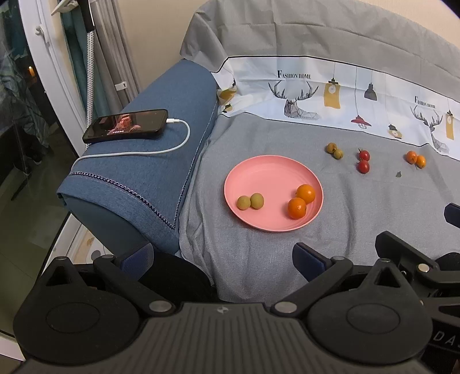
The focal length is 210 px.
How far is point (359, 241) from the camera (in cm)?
33.6
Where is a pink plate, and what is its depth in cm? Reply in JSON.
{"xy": [275, 177], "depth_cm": 45.7}
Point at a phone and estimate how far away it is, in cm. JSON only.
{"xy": [144, 124], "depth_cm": 34.5}
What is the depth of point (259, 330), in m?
0.050
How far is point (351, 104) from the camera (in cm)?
63.8
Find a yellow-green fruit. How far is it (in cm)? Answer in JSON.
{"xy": [256, 199], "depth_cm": 40.2}
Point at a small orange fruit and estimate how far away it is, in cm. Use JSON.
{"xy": [296, 205], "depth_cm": 37.3}
